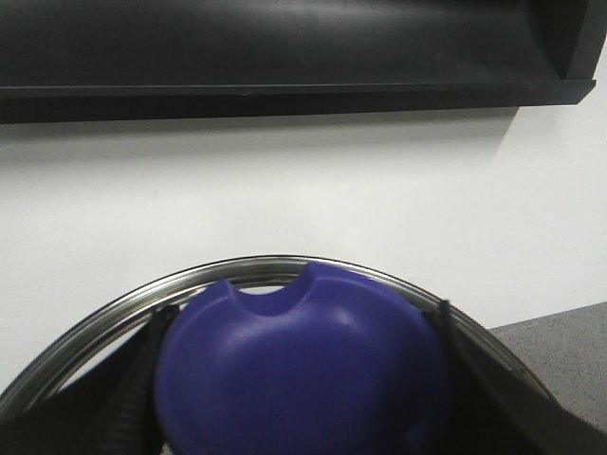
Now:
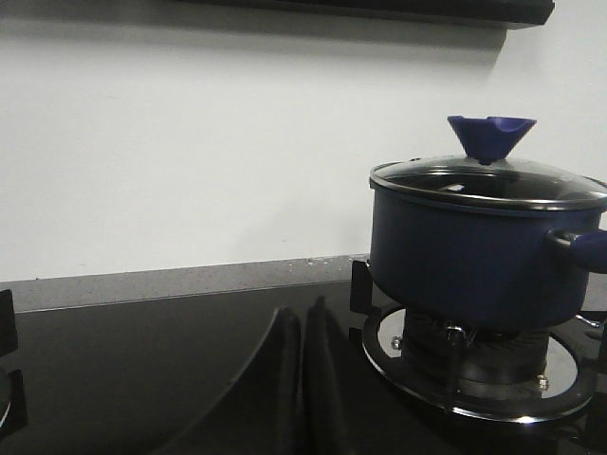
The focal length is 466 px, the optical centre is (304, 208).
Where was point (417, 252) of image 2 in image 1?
out of view
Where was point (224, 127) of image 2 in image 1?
[151, 255]
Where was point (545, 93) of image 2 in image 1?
[562, 163]
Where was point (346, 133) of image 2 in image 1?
[317, 239]
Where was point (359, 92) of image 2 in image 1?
[335, 189]
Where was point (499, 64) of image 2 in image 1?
[512, 137]
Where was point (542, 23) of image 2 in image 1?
[578, 104]
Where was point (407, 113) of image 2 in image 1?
[395, 206]
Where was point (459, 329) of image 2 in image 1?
out of view
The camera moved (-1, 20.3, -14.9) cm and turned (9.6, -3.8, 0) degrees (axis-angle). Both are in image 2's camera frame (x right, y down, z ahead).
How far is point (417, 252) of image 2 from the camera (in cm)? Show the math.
Same point in image 1: out of view, so can't triangulate
Depth by eye ≈ 32.0 cm
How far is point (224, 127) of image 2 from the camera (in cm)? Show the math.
Same point in image 1: (151, 255)
Lens distortion: small
Corrected for the turn = (151, 255) rotated by (-9.6, 3.8, 0) degrees = (180, 334)
Shift in y = 334 − 127 = 207 px
Pixels from centre = 334 − 208 = 126 px
Depth = (focal length × move down − pixels from centre × move ahead) / shift = (466 × 20.3 − 126 × (-14.9)) / 207 = (9459.8 − (-1877.4)) / 207 = 11337.2 / 207 = 54.8 cm
